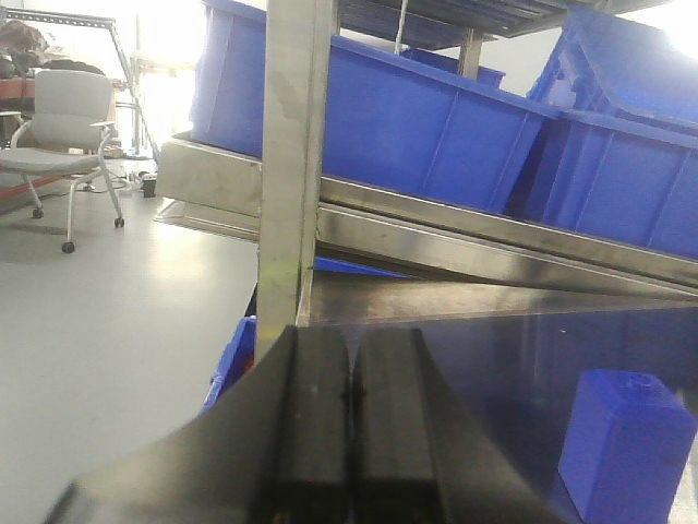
What's the depth of the steel post at pixel (292, 163) in this frame in cm? Just the number. 58.1
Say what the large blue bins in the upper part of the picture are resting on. The large blue bins are on a metal shelf.
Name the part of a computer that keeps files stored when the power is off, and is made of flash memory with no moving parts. A solid-state drive (SSD)
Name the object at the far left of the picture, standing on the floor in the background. A grey chair on casters
What's the depth of the grey office chair at pixel (60, 126) in this frame in cm? Just the number. 272.0
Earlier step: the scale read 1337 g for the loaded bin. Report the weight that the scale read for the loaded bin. 1337 g
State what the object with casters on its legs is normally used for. Sitting on
